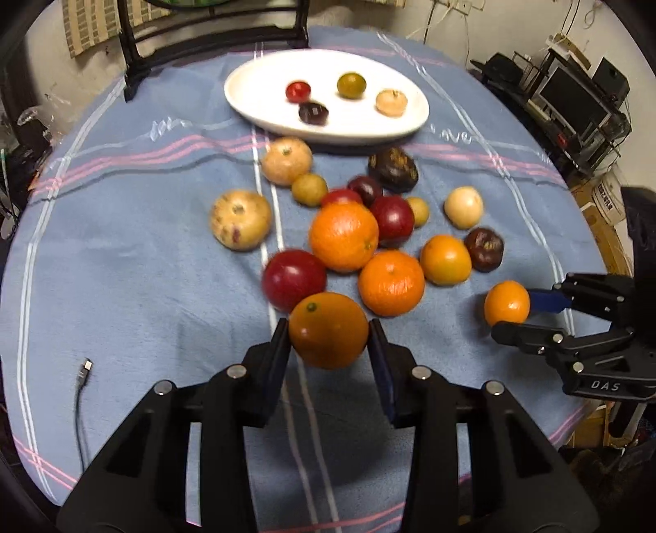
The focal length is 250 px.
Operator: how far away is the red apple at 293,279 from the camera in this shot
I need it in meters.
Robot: about 0.140 meters
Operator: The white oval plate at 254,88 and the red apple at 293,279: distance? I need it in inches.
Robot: about 11.0 inches
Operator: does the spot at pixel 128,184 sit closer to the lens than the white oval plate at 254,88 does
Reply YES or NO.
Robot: YES
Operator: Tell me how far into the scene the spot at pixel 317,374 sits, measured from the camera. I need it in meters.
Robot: about 0.148 meters
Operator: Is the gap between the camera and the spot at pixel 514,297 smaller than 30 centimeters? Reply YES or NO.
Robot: YES
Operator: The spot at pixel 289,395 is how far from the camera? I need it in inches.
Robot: about 5.5 inches
